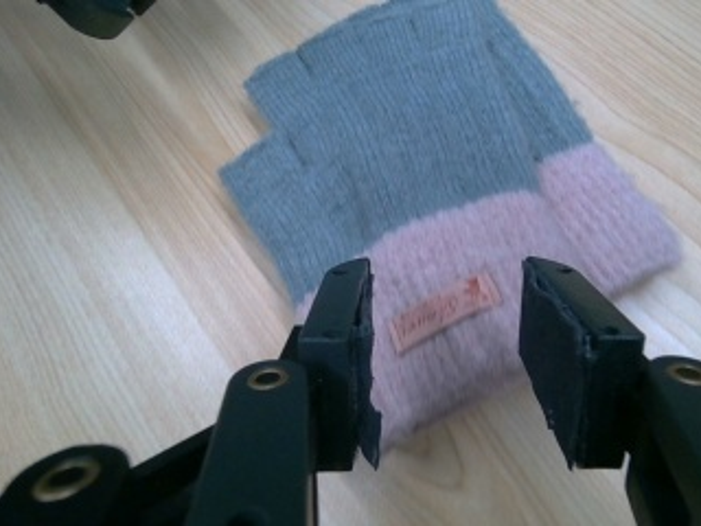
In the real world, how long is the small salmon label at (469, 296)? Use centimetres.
~3 cm.
